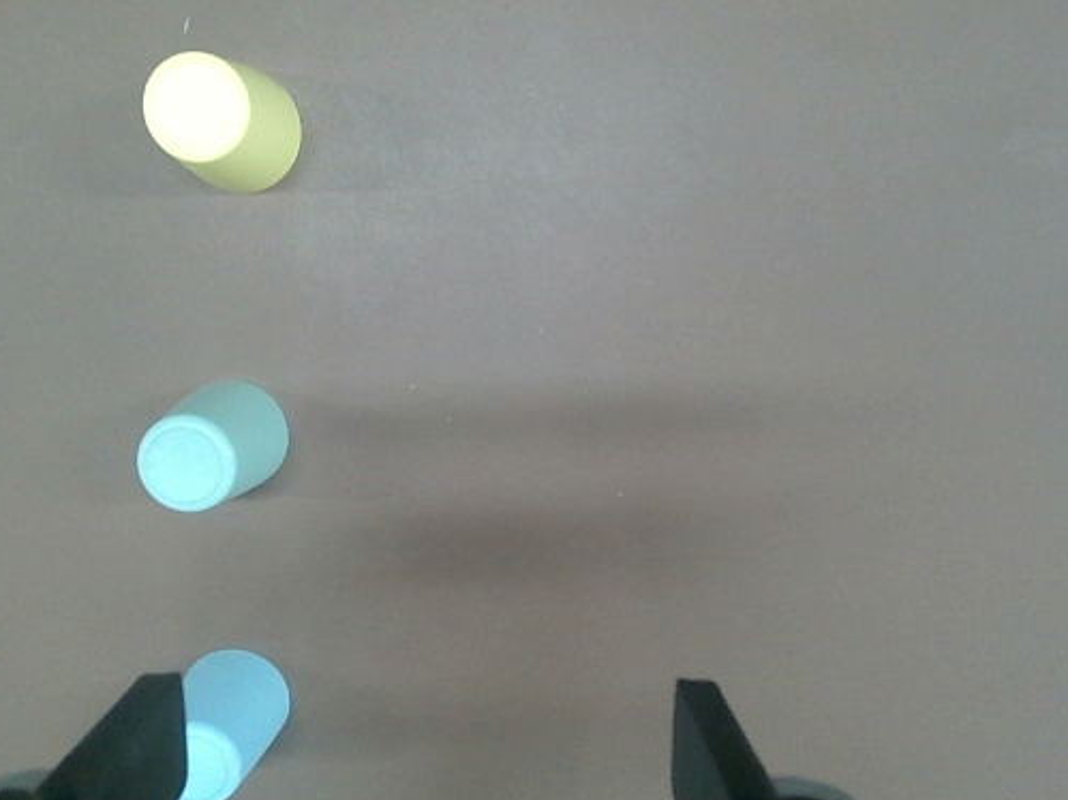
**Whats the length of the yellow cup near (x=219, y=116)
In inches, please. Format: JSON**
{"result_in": 3.8}

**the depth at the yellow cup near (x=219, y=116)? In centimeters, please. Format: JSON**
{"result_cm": 43.0}

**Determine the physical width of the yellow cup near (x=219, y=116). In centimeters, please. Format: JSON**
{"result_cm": 6.4}

